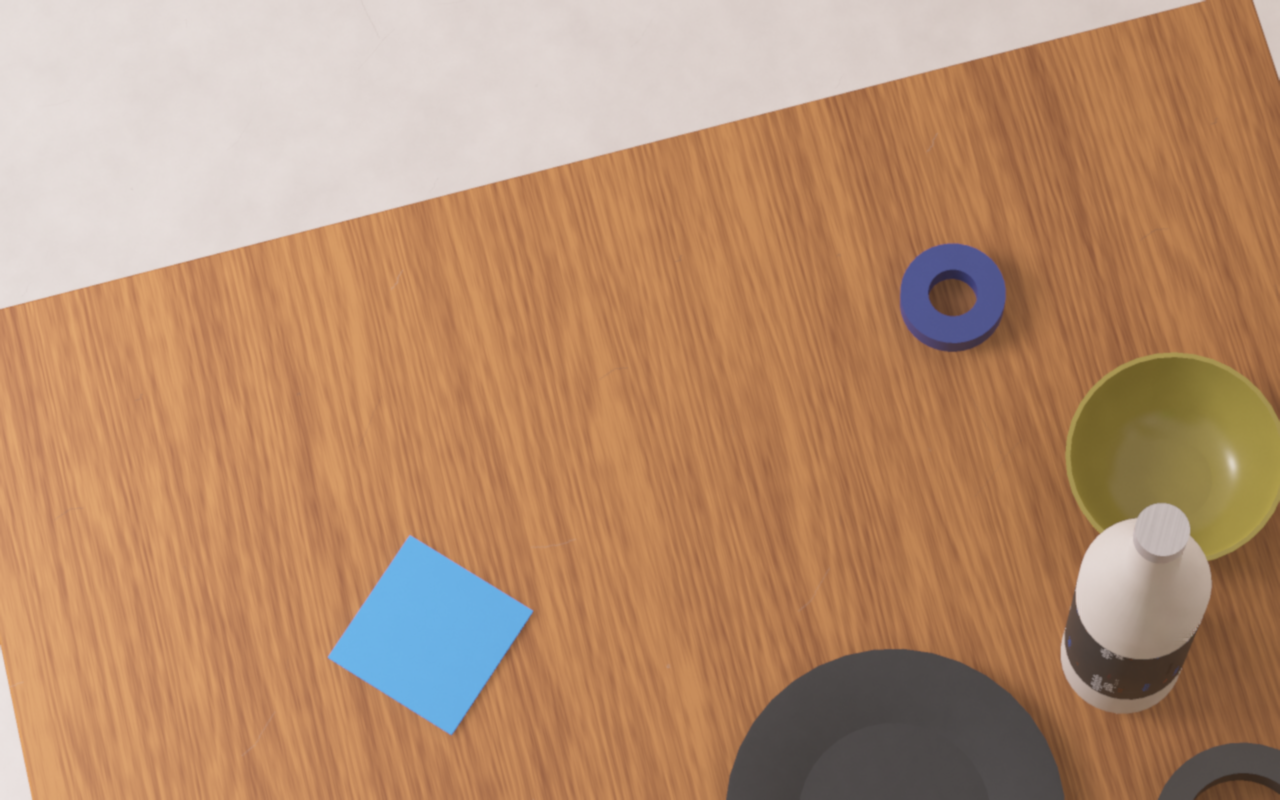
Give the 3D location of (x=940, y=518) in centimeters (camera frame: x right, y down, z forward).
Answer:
(19.2, 7.6, 231.3)

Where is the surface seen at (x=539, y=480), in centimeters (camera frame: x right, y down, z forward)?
(-6.5, 5.2, 233.4)

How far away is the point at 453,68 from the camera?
324.4 cm

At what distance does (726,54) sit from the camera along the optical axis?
10.613ft

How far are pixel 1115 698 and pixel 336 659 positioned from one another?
491 mm

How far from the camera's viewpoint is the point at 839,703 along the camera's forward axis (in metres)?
2.270

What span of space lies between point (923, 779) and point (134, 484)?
542 millimetres

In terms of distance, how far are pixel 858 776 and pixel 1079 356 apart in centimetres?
31.1

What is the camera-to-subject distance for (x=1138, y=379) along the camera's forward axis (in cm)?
229.7

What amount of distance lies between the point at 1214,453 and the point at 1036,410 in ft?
0.381

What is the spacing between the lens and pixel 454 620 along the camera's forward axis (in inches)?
90.83

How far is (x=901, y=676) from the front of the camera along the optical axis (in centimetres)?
227.1

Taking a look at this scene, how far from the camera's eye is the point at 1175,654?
2.140 metres

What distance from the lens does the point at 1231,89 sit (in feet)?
7.837
